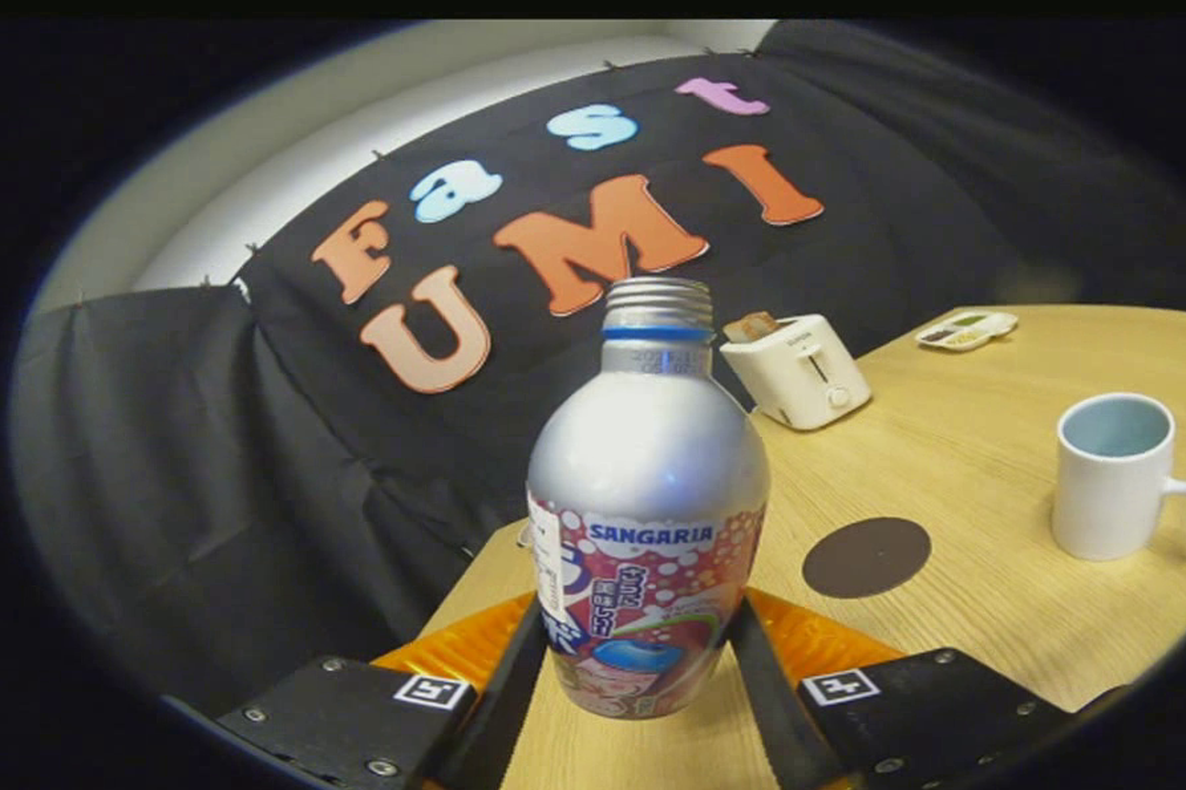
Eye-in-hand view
To pick up the bottle, how wide is it across?
A) 5.9 cm
B) 10.7 cm

A

closest to cam between the wooden table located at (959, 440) and the bottle?
A) the bottle
B) the wooden table

A

